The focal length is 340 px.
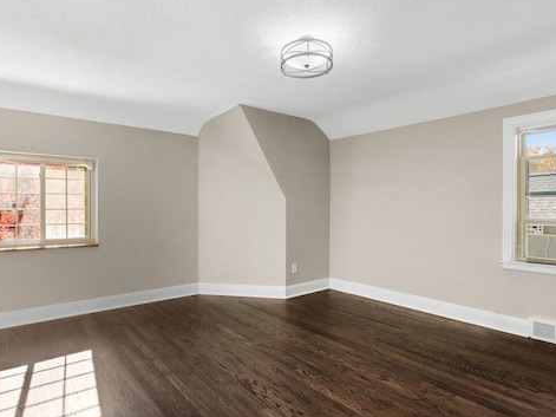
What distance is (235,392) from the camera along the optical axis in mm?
2294

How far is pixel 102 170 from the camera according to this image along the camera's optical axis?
13.2ft

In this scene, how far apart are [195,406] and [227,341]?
40.3 inches

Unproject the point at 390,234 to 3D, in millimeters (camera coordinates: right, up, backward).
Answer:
(1478, -344, -4464)

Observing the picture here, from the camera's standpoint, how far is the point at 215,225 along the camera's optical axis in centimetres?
476

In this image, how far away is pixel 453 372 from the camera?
8.49 ft

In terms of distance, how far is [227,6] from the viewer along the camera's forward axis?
2.06m

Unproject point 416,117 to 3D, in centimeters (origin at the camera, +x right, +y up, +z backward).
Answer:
(167, 110, -409)

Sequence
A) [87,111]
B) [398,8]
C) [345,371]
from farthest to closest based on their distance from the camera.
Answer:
[87,111] → [345,371] → [398,8]

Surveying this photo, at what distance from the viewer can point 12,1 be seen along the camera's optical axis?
1.99m

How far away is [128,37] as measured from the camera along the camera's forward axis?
2.43 m

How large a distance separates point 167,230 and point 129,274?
72cm

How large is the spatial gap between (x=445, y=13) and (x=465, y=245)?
2529 mm

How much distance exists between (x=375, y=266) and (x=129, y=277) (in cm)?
323

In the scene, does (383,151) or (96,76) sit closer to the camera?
(96,76)

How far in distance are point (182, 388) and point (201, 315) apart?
1.53 metres

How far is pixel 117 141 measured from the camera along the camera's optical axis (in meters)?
4.13

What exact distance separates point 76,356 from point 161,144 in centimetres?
265

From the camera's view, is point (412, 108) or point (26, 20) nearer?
point (26, 20)

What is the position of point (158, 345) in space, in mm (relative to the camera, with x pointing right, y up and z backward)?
(-1086, -1244, -3058)

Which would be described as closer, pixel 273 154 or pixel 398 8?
pixel 398 8

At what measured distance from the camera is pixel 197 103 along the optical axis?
4.01 m

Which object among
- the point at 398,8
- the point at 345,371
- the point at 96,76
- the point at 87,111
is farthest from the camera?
the point at 87,111
